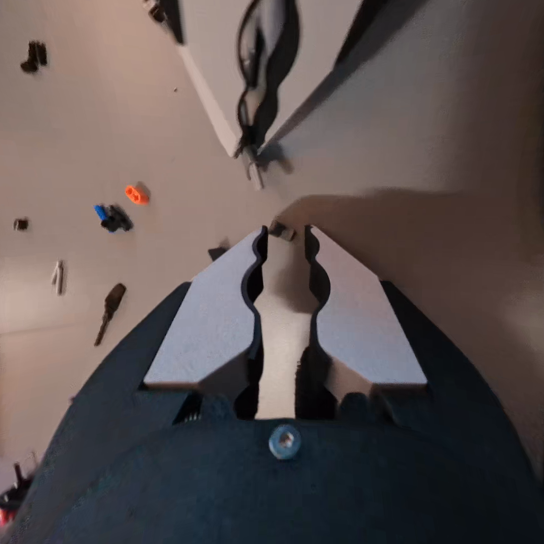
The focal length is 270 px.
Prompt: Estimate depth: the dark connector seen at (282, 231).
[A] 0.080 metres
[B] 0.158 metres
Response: B

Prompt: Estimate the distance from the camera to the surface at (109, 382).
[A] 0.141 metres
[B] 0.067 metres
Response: B

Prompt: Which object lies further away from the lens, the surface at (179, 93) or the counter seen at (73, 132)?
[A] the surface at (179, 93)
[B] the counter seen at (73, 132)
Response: B

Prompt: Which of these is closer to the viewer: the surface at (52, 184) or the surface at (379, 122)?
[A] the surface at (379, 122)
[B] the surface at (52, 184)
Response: A

